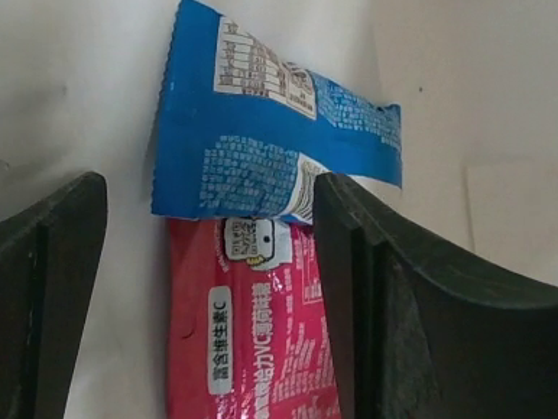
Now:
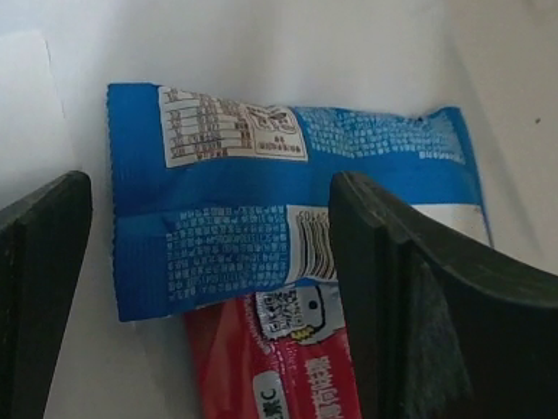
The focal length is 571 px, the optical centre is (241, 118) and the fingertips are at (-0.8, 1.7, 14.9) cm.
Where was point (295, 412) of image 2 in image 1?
[237, 323]
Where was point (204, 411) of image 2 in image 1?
[170, 308]
